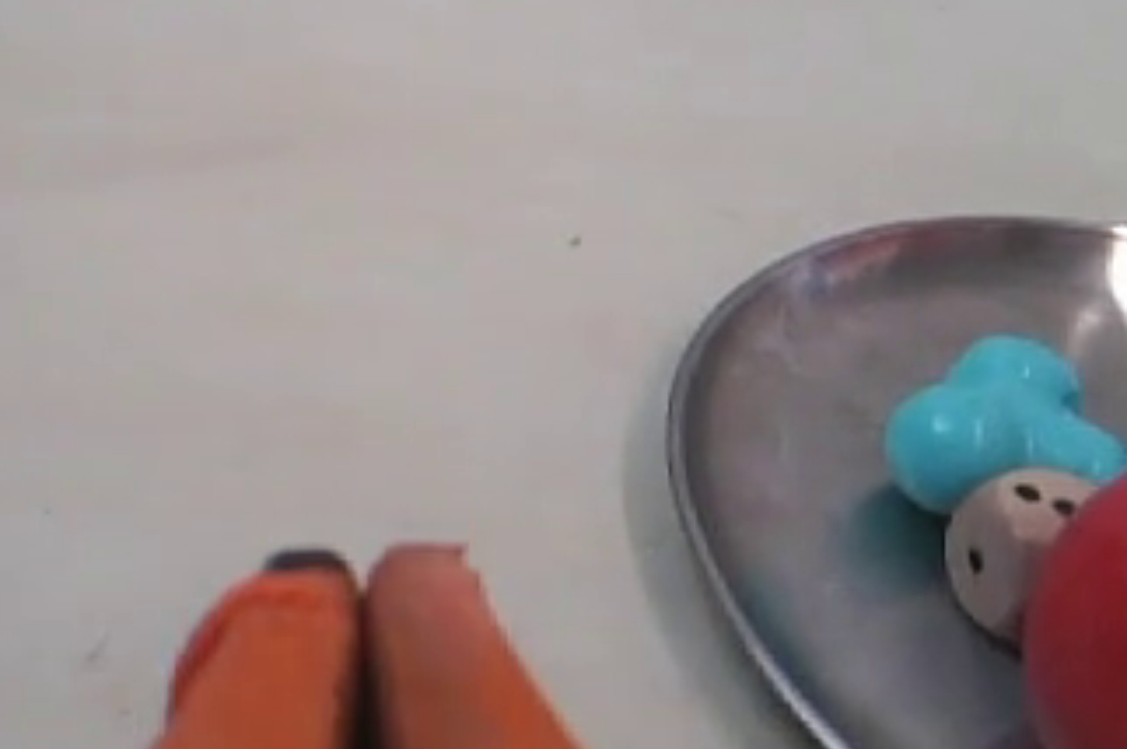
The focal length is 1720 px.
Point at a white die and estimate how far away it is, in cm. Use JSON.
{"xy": [1006, 526], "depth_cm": 36.5}
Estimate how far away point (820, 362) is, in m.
0.449
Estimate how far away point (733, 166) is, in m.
0.543
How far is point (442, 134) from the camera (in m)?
0.538
